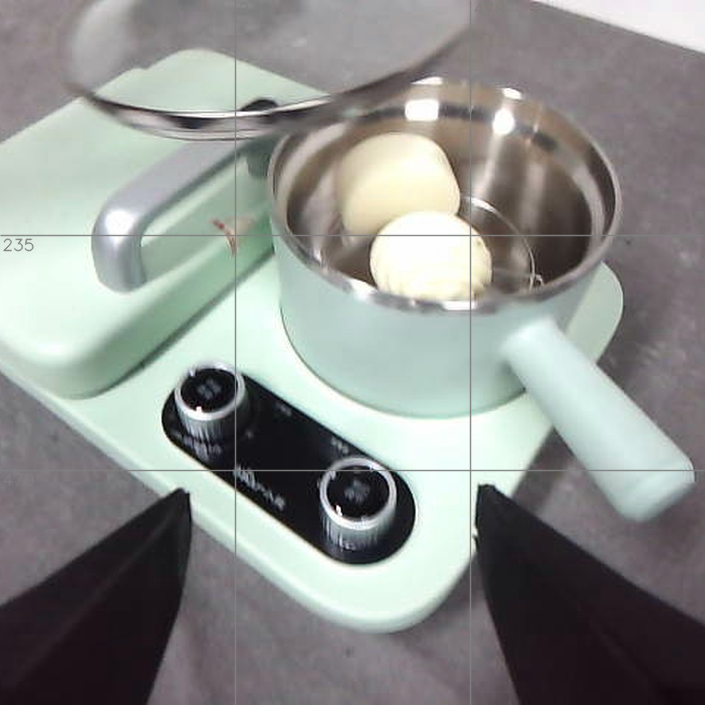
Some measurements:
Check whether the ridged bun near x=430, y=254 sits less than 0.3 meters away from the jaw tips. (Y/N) Y.
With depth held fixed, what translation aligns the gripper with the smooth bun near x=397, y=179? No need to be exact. 0.03 meters right, then 0.03 meters up.
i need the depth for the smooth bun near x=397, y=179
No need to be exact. Approximately 0.33 meters.
